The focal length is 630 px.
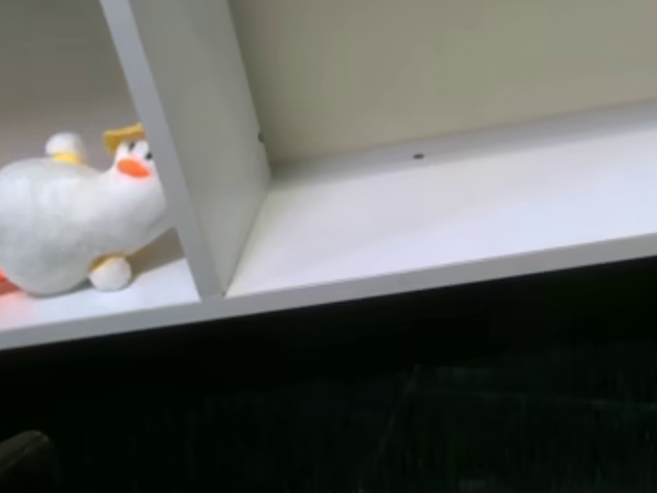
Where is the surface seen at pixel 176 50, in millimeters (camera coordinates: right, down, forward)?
(-73, -94, 307)

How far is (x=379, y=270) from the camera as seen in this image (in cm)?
31.3

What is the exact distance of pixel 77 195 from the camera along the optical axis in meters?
0.338

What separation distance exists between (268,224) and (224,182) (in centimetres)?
5.2

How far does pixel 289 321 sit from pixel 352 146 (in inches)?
5.72

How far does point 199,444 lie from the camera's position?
364mm

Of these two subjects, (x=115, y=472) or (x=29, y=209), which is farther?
(x=115, y=472)

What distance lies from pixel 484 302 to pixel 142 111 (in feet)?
0.841

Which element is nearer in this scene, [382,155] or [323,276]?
[323,276]

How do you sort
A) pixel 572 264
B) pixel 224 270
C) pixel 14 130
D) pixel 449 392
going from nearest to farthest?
pixel 572 264
pixel 224 270
pixel 449 392
pixel 14 130

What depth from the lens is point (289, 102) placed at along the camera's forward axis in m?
0.474

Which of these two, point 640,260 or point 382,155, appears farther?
point 382,155

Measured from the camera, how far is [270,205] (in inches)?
16.55

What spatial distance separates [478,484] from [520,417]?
0.049 meters

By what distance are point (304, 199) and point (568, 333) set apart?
0.618 feet

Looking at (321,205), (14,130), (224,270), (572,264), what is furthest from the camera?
(14,130)

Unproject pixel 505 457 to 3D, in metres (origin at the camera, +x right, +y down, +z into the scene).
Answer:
(0.088, 0.105, 0.306)

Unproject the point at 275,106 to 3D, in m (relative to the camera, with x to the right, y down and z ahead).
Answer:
(-0.039, -0.105, 0.474)

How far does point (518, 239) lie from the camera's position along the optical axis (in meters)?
0.313

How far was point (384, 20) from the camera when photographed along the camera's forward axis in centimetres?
44.3

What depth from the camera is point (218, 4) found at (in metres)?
0.403

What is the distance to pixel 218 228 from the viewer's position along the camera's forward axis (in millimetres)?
327

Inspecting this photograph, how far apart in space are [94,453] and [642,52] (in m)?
0.459
